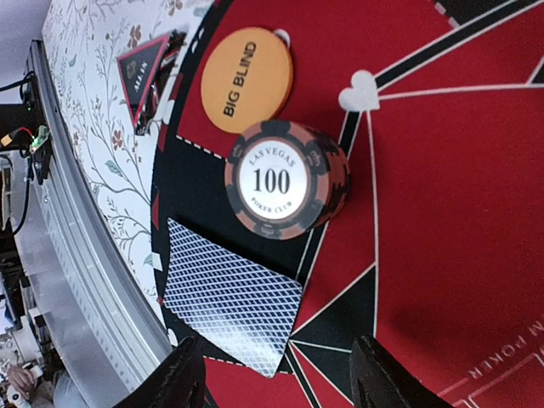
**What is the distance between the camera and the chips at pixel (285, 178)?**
Approx. 9.1 centimetres.

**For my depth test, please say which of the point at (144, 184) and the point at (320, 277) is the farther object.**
The point at (144, 184).

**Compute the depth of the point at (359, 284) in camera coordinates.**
Approx. 10.7 centimetres.

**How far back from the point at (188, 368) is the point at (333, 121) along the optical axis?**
Approx. 2.7 centimetres.

